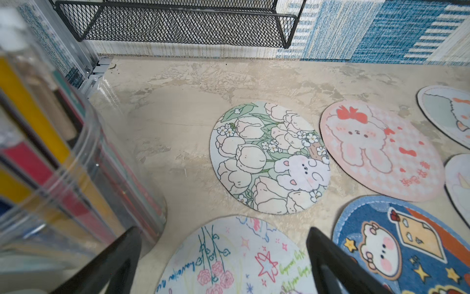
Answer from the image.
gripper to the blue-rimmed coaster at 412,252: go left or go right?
Right.
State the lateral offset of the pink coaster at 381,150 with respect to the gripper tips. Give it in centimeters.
23.5 cm to the right.
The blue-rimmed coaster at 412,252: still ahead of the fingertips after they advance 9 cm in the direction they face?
No.
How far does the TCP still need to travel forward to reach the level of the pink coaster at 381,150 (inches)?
6.1 in.
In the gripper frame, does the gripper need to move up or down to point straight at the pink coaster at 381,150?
Down.
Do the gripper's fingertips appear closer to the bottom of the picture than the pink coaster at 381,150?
Yes.
